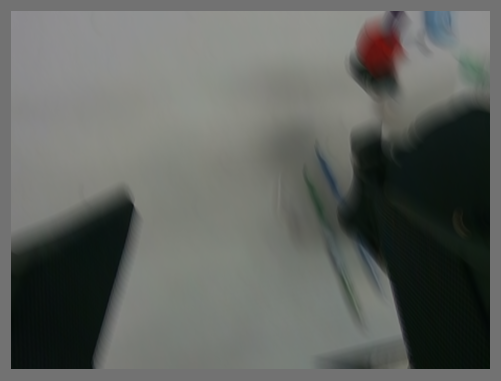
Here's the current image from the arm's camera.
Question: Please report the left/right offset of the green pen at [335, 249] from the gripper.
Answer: Right 6.5 cm.

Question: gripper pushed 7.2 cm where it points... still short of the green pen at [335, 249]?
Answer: Yes.

